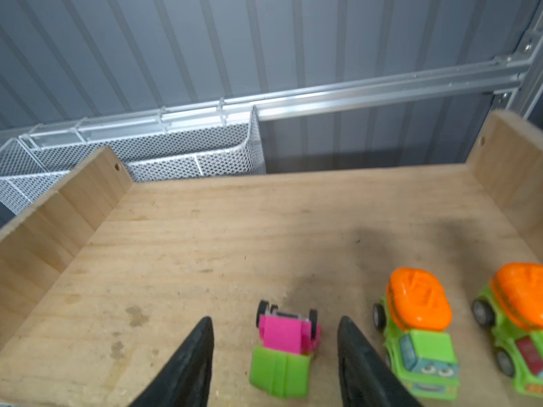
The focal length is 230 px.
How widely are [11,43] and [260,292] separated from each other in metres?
0.47

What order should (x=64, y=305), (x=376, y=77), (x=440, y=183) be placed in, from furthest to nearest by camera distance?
(x=376, y=77) > (x=440, y=183) > (x=64, y=305)

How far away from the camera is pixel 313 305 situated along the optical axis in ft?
0.50

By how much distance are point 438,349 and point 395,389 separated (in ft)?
0.19

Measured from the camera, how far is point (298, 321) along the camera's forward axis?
0.11m

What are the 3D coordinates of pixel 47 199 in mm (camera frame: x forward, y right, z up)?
(199, -192, 4)

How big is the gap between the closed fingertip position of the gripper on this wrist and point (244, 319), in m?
0.07

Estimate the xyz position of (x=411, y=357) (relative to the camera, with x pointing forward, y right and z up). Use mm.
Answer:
(103, 63, -65)

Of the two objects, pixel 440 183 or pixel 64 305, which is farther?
pixel 440 183

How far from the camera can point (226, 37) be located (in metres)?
0.30

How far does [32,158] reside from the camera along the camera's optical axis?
1.303 ft

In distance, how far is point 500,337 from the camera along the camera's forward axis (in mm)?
116

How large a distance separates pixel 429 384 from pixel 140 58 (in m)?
0.43

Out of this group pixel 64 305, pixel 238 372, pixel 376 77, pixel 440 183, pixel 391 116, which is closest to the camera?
pixel 238 372

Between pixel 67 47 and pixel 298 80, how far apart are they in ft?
1.07

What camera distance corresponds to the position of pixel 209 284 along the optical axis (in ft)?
0.58

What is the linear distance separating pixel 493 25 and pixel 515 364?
0.38m

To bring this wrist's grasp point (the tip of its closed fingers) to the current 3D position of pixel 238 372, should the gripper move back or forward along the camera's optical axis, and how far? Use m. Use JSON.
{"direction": "forward", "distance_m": 0.040}

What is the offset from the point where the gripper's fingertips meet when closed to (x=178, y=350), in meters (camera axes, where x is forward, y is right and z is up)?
(-0.027, -0.028, 0.008)

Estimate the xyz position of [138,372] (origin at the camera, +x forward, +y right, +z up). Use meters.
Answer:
(0.144, -0.081, -0.097)

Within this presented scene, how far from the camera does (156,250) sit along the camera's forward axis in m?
0.21

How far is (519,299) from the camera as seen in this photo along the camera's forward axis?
107 mm

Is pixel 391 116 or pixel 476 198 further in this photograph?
pixel 391 116

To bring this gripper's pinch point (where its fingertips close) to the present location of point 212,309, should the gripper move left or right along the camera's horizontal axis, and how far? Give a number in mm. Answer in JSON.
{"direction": "left", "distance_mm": 42}

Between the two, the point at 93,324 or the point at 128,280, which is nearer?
the point at 93,324

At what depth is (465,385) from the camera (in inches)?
4.51
